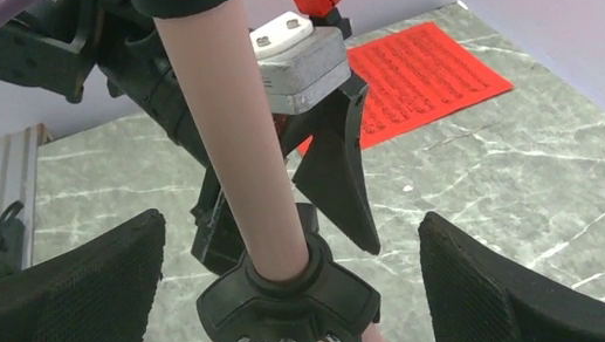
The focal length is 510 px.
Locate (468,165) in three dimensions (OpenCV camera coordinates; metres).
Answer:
(0.194, -0.006, 0.590)

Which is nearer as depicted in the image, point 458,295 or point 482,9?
point 458,295

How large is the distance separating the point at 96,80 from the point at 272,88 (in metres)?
0.617

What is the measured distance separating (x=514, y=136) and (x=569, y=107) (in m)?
0.091

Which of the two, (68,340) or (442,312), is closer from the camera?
(68,340)

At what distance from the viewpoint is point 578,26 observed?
2.050 ft

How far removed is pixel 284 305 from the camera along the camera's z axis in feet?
0.556

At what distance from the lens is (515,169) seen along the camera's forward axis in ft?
1.886

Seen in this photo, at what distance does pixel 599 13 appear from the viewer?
0.587 meters

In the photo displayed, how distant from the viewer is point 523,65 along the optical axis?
0.702 meters

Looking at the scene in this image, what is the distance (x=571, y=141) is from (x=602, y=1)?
0.166 m

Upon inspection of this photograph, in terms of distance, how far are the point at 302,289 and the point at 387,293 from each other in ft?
1.128

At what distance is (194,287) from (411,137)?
316mm

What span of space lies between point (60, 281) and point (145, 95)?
0.726 feet

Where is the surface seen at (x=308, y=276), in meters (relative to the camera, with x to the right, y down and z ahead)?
(0.002, 0.035, 0.170)

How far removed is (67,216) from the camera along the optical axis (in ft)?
2.101

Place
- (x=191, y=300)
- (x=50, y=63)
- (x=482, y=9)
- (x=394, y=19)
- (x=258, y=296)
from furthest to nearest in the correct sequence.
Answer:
(x=394, y=19) > (x=482, y=9) > (x=191, y=300) > (x=50, y=63) > (x=258, y=296)

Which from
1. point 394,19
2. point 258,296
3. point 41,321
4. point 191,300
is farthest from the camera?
point 394,19

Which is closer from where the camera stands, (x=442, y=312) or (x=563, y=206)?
(x=442, y=312)

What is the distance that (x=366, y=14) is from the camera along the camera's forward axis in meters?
0.852

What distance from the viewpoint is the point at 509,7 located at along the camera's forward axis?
2.435ft

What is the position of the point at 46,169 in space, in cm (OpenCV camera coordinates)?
(-35.7, -0.3, 70.9)

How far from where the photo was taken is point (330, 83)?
23.6cm
